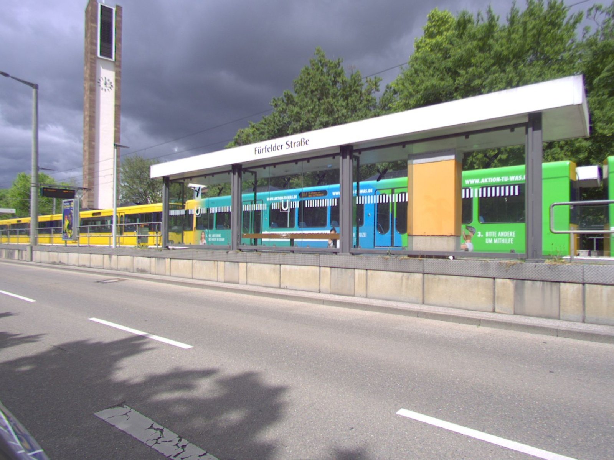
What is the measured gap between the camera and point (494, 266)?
6.29 m

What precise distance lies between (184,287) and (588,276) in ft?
29.2

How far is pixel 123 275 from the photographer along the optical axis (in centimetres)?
1297

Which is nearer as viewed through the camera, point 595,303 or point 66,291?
point 595,303

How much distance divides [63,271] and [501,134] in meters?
16.7

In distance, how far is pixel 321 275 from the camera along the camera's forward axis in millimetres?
8489

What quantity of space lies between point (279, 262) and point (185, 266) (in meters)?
3.94

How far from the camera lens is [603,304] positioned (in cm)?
539

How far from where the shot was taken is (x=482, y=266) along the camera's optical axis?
636 centimetres

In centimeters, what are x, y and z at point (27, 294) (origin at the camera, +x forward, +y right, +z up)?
(973, -709, -160)

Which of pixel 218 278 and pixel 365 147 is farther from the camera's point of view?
pixel 218 278

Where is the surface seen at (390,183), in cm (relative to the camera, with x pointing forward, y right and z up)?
(1355, 296, 160)

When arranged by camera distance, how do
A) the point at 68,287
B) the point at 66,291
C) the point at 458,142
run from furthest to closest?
the point at 68,287
the point at 66,291
the point at 458,142

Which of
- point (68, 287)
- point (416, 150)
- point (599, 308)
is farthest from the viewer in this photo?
point (68, 287)

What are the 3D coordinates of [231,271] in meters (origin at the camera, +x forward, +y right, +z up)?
(10.30, -2.04, -1.09)

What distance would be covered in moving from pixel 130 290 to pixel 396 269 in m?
7.03

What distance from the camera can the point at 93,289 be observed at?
10454 millimetres

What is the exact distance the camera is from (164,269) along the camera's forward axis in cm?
1243

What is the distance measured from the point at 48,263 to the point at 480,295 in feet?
65.8

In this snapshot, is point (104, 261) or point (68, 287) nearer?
point (68, 287)

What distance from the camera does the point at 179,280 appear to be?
11395 mm

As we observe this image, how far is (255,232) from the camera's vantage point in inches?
431

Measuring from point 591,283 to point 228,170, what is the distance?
8505mm
